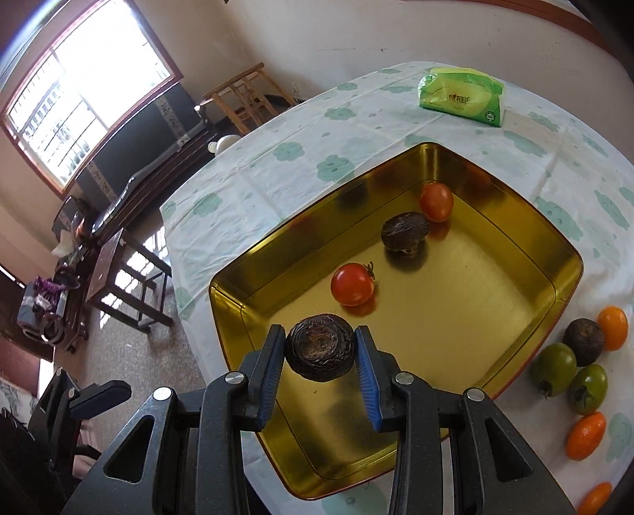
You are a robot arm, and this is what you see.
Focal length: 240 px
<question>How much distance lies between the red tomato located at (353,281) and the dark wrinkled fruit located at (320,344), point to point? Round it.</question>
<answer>I get 7 cm.</answer>
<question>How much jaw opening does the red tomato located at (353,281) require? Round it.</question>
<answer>3 cm or so.</answer>
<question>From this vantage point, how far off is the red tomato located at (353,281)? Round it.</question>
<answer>Its depth is about 17 cm.</answer>
